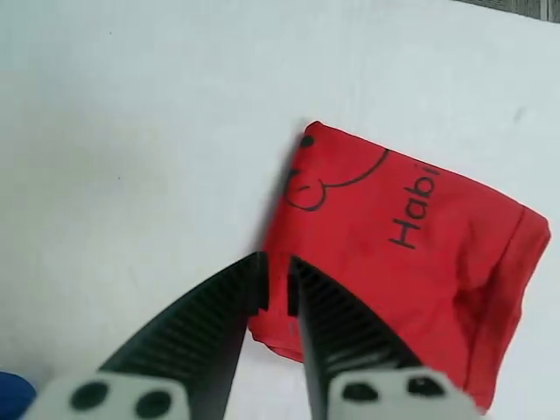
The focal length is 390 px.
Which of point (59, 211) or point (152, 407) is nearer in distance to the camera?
point (152, 407)

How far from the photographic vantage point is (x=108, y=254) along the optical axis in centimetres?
24.4

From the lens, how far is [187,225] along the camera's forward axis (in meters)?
0.251

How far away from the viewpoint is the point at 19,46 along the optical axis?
9.90 inches

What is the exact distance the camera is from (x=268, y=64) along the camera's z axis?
27.0 centimetres

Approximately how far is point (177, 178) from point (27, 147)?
9.3 centimetres

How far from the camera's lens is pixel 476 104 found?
28.5 centimetres

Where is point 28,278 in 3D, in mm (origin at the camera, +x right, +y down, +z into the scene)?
(-157, 41, 237)

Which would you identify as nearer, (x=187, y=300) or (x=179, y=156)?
(x=187, y=300)

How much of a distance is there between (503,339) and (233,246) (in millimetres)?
179

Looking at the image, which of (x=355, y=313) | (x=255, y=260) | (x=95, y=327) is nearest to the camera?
(x=355, y=313)

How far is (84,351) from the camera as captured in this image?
0.772 ft

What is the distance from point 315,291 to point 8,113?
241mm

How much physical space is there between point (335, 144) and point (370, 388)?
0.192m

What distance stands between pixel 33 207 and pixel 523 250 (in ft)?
1.002

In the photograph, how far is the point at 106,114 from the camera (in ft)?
0.831

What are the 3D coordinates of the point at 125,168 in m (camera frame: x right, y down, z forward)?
(-0.104, -0.027, 0.251)

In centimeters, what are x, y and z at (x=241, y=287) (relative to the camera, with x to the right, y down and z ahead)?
(-1.4, 2.3, 11.6)

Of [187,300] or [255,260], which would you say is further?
[255,260]

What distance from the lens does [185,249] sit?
0.818ft

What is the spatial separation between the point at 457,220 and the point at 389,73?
113 millimetres

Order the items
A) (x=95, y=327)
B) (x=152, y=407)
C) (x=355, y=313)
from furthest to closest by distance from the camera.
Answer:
1. (x=95, y=327)
2. (x=355, y=313)
3. (x=152, y=407)

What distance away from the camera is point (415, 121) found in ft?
0.910
